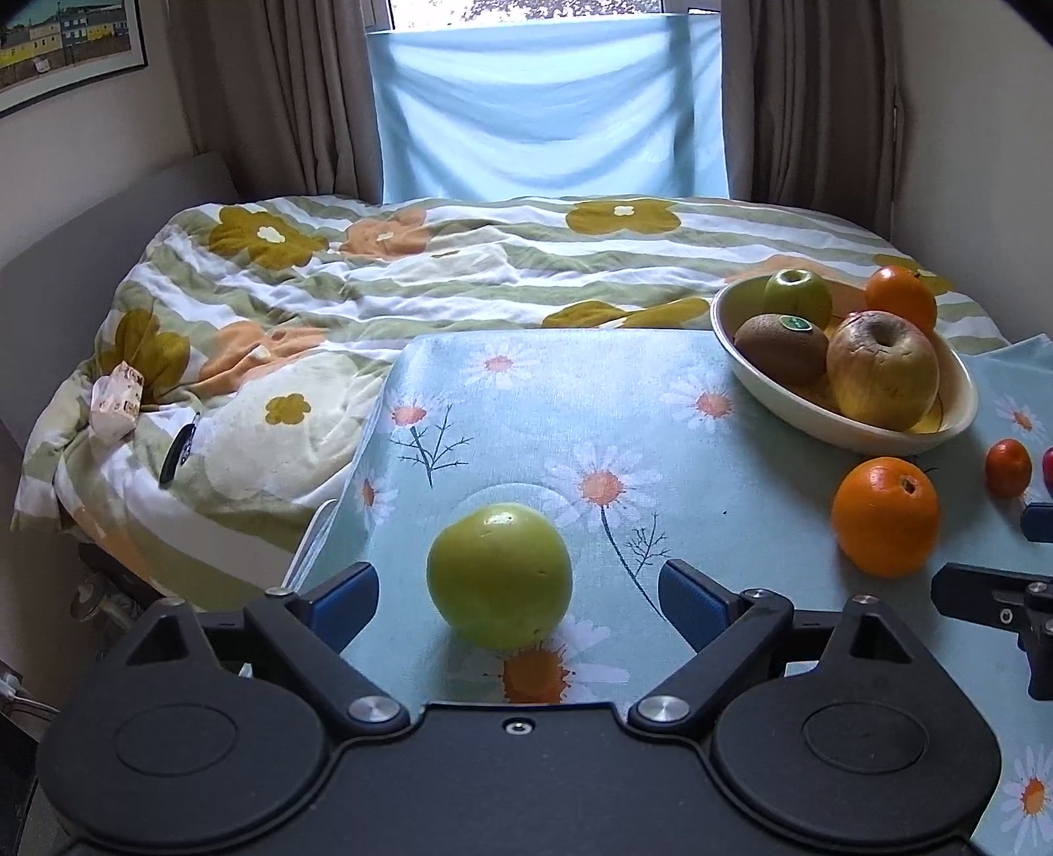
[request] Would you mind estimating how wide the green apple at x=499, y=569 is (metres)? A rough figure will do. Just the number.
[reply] 0.05
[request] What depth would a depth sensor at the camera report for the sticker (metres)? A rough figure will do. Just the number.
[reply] 0.26
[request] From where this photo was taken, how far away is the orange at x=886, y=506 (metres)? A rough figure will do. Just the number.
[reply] 0.16
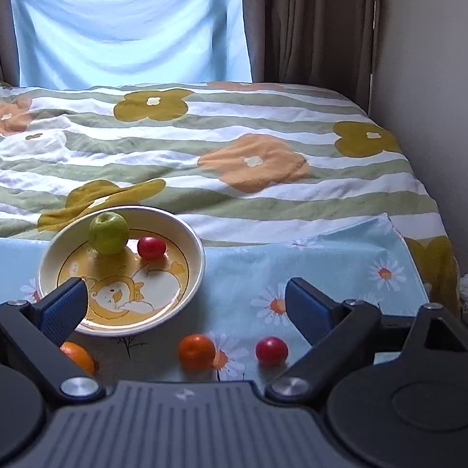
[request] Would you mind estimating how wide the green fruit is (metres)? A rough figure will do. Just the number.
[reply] 0.05
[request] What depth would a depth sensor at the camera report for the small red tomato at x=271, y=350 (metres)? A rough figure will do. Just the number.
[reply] 0.32
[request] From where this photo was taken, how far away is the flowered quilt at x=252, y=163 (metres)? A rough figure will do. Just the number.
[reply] 0.92
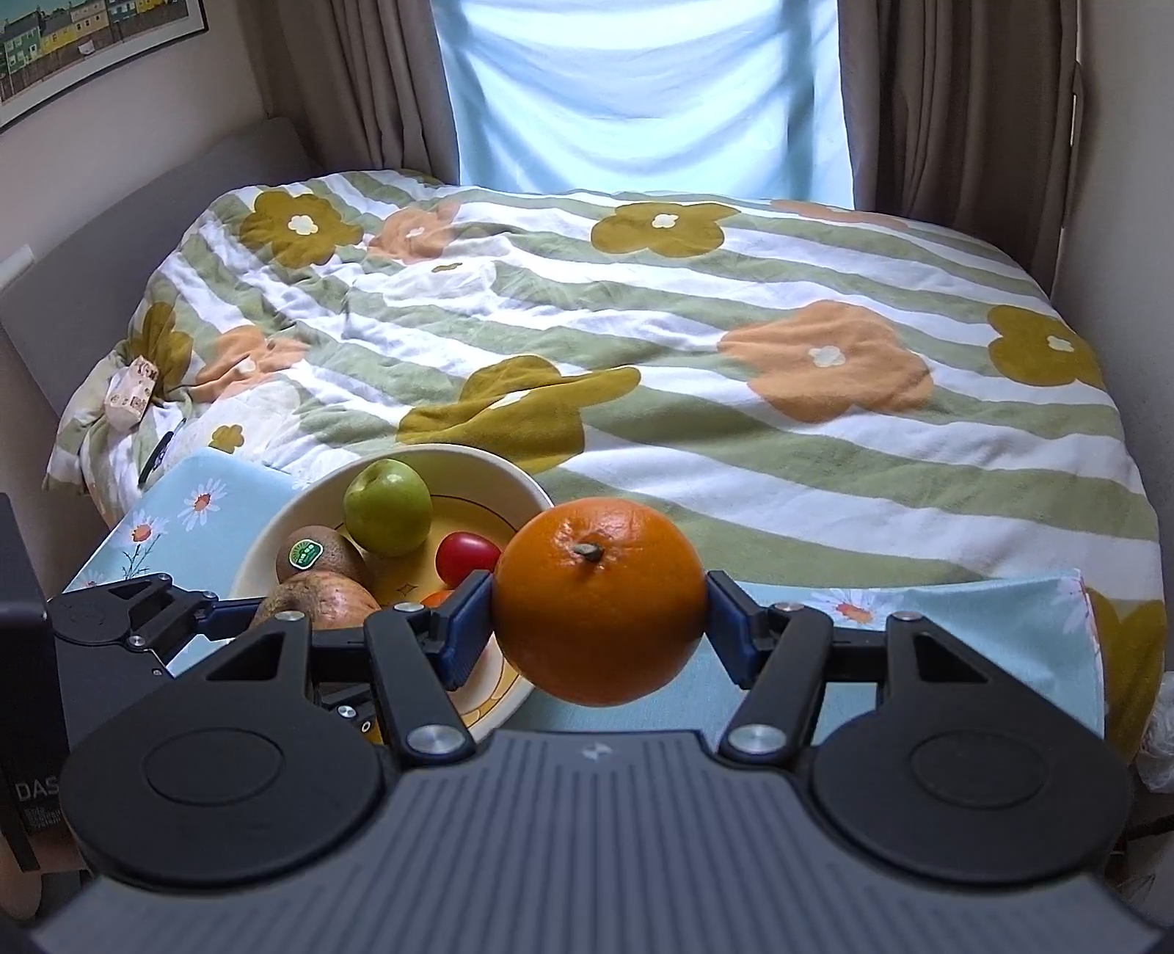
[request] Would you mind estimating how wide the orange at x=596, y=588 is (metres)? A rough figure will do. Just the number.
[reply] 0.05
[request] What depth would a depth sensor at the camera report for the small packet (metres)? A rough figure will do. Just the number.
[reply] 0.79
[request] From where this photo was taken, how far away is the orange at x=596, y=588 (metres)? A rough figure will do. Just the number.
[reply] 0.11
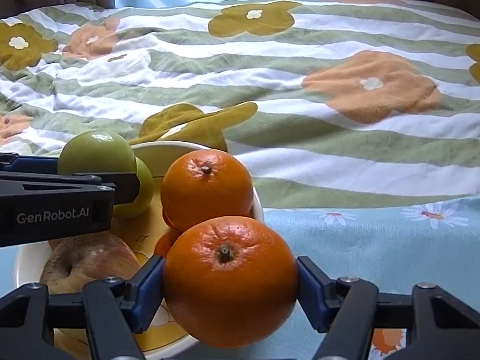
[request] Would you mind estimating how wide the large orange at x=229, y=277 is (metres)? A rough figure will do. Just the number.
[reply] 0.05
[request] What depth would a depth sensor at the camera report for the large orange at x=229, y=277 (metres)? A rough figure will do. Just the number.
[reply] 0.11
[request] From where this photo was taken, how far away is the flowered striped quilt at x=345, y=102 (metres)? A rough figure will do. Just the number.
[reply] 0.63
